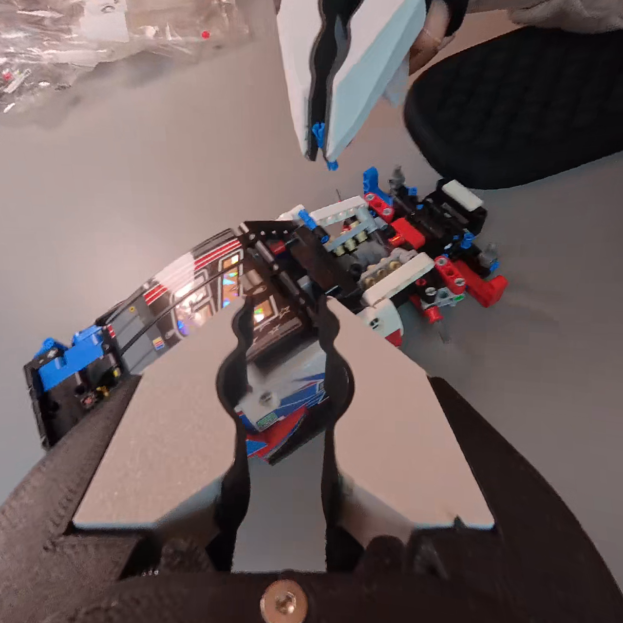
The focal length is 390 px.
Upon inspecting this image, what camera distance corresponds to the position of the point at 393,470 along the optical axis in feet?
0.234

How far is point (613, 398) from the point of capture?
8.18 inches

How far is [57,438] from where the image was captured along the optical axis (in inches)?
7.46

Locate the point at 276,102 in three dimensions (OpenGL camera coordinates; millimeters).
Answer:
(-33, 182, -358)

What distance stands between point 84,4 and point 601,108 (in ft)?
1.496

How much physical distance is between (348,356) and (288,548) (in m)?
0.144

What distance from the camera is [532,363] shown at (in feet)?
0.727

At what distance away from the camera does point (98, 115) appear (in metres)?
0.391

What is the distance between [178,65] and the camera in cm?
40.8

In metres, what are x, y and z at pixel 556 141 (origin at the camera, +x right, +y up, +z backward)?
(0.153, 0.106, -0.267)

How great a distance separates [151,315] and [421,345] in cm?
15.1

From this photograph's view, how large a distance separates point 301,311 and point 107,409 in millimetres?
106

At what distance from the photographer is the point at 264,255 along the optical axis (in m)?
0.195

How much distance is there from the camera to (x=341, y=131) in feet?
0.548

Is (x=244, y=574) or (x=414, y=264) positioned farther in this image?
(x=414, y=264)

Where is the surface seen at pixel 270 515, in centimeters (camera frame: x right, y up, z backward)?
(-2.3, -10.9, -20.1)

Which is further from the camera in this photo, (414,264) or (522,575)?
(414,264)

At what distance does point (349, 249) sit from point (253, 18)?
34.3 centimetres

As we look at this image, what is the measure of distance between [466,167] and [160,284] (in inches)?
8.30

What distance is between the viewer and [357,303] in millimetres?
195
